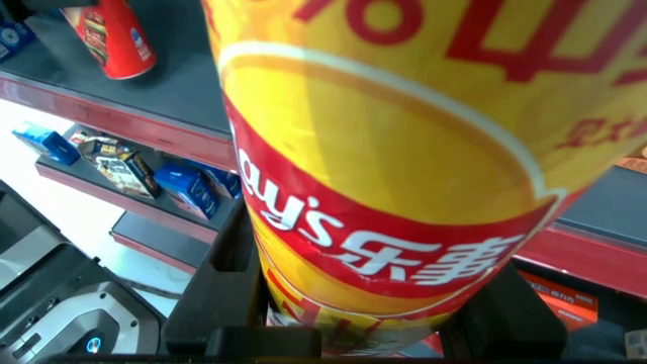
How far off is pixel (226, 193) from whoever took this picture? In inches, please. Format: JSON
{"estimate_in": 28.5}
What's the depth to pixel (169, 14)? In inches, please. Format: JSON
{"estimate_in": 19.6}
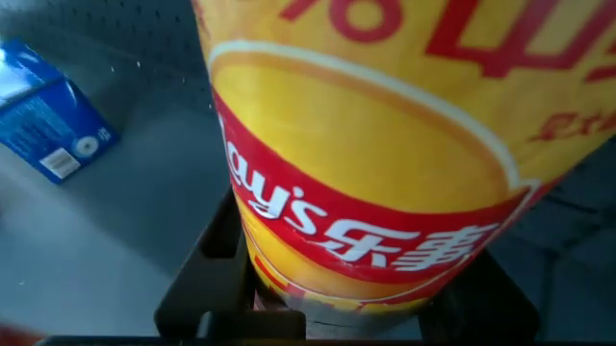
How far off is pixel (186, 177) from whoever took this picture? In inches, please. Format: JSON
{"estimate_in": 13.3}
What's the depth to pixel (124, 259)? In inches, please. Format: JSON
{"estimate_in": 11.3}
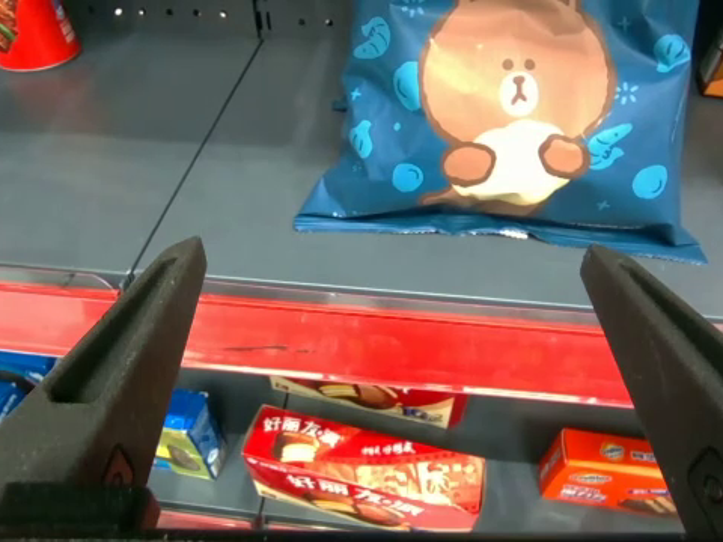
How far off is pixel (231, 503) from whoever took this picture? In inches, please. Format: JSON
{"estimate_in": 21.3}
What's the depth to pixel (321, 471)? In inches, please. Format: JSON
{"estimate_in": 18.4}
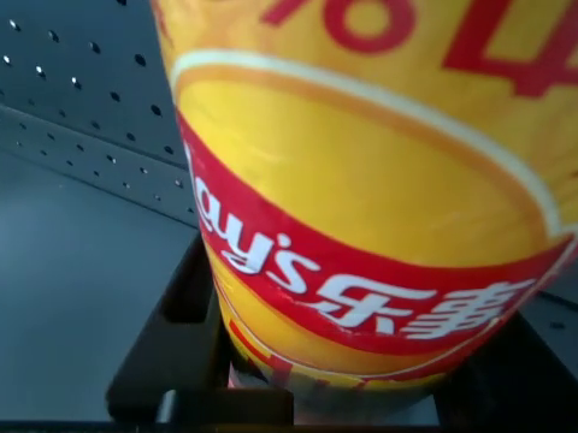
How far off is pixel (111, 310) from whoever took this picture? In inches, please. Format: JSON
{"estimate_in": 9.2}
What's the depth to pixel (54, 369)? In inches, please. Format: JSON
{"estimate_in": 8.5}
